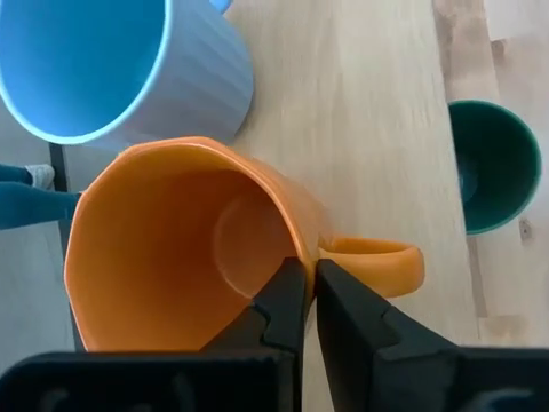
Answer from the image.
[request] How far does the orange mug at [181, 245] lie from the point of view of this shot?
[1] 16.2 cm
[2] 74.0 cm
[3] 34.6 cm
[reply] [1] 16.2 cm
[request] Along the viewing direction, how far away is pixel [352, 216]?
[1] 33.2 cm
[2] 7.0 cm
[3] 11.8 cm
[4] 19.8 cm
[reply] [4] 19.8 cm
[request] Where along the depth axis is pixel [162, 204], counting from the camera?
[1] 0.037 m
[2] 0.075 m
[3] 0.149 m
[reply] [3] 0.149 m
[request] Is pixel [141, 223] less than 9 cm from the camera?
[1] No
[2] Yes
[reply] [1] No
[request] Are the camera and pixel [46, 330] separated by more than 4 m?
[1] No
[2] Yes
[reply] [1] No
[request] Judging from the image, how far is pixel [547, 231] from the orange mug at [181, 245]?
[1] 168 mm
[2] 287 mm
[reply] [2] 287 mm
